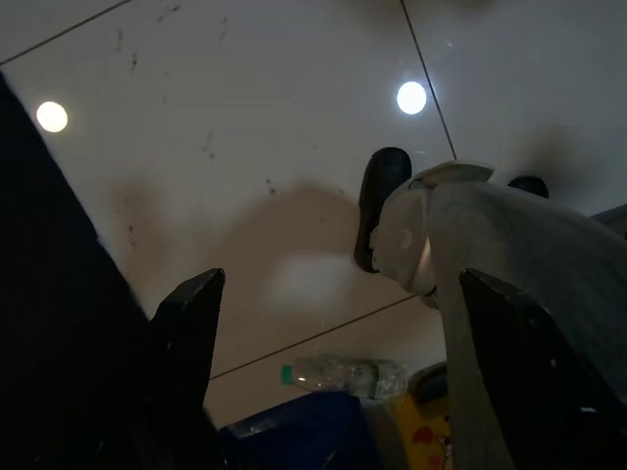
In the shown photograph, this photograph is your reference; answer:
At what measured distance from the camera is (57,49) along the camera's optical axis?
51.8 centimetres

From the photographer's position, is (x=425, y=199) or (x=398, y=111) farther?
(x=398, y=111)

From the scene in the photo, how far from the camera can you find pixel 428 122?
1.774ft

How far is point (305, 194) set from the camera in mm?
569

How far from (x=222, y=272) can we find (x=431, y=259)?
0.132 metres

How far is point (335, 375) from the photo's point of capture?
583 millimetres

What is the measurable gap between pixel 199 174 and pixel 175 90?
11.9cm

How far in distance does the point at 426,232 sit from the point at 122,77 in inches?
19.64

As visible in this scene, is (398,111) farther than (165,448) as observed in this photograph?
Yes

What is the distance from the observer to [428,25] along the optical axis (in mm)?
511

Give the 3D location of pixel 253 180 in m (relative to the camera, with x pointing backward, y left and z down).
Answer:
(-0.565, 0.087, -0.080)

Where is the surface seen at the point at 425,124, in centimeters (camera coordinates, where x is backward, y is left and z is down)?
(-54.2, -15.5, -15.4)

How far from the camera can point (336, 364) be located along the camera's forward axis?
0.590m

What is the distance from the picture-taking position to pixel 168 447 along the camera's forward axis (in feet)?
0.226

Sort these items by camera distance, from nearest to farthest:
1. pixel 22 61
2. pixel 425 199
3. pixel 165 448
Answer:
pixel 165 448 < pixel 425 199 < pixel 22 61

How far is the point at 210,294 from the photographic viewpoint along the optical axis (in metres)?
0.101

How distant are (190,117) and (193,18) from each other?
0.421 ft

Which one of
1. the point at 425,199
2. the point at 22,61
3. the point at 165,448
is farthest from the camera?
the point at 22,61

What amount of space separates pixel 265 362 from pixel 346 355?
12.4 centimetres

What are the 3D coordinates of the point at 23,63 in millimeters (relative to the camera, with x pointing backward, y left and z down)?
(-518, 388, -231)

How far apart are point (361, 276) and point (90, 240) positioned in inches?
15.58

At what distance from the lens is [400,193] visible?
308 millimetres
